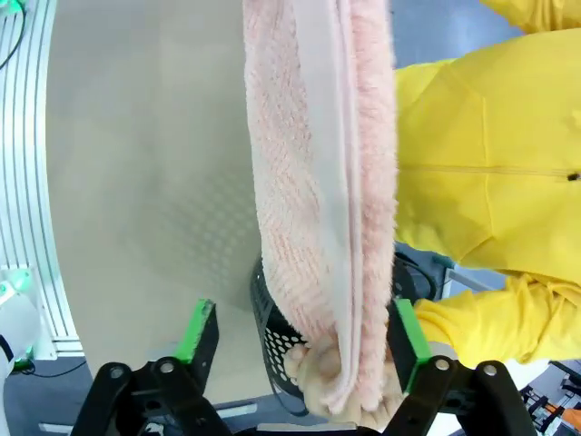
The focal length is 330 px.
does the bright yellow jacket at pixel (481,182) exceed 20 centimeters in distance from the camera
yes
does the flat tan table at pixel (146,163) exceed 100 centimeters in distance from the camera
no
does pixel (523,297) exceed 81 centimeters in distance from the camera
no
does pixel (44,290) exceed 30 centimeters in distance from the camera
yes
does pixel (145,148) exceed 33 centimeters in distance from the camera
yes
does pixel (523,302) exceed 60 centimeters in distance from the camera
no
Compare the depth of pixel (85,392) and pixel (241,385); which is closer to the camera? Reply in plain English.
Going with pixel (241,385).
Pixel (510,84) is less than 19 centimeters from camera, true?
no
